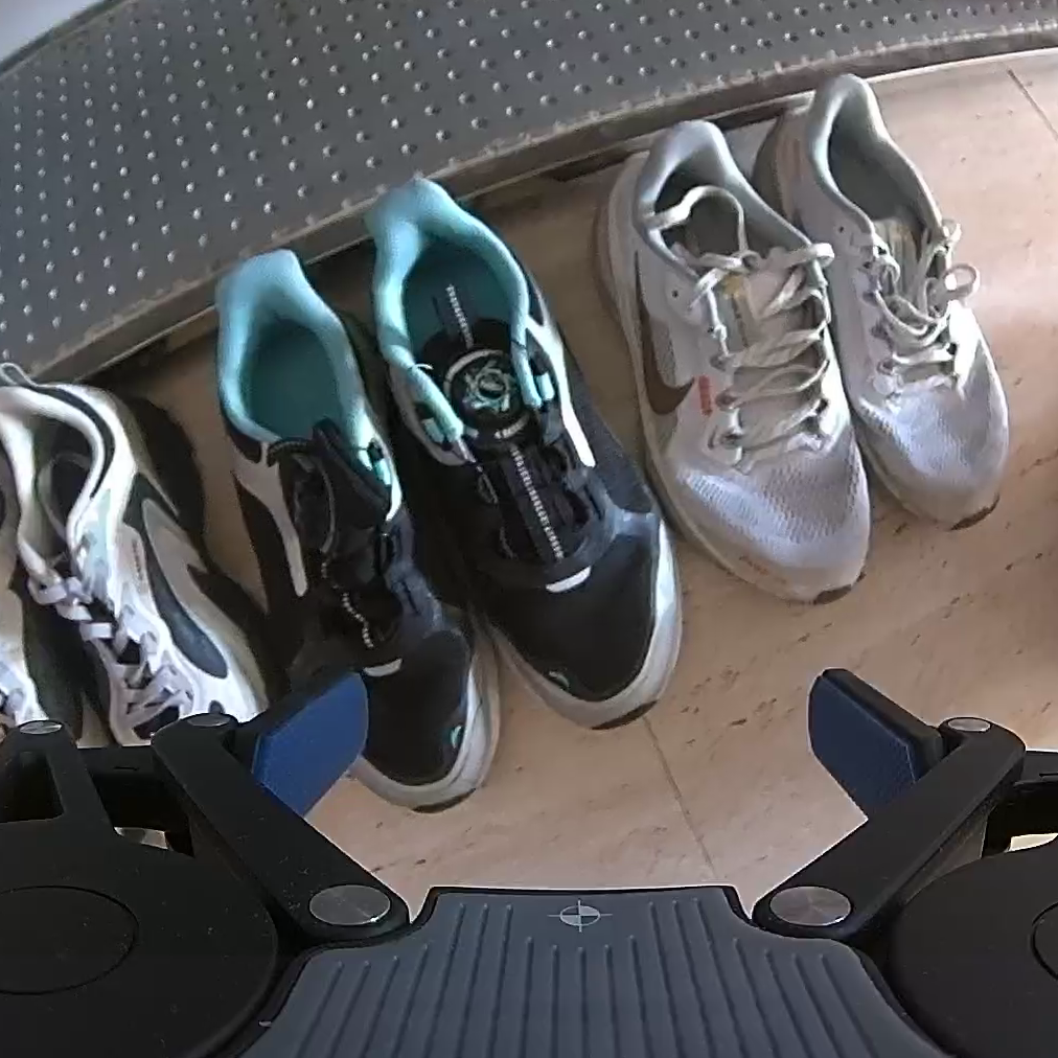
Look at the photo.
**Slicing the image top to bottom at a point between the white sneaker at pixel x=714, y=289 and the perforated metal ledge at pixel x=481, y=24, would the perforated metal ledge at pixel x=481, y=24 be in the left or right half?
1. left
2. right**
1

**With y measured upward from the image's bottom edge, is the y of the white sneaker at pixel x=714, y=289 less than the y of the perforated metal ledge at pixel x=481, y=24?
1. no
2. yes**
2

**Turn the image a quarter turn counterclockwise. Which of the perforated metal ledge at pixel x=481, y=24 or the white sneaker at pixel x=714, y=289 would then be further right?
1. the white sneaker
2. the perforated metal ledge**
1

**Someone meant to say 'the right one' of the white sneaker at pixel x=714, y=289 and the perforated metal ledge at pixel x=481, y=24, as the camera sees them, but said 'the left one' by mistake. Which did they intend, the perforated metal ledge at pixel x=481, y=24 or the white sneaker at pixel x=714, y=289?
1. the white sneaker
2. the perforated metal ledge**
1

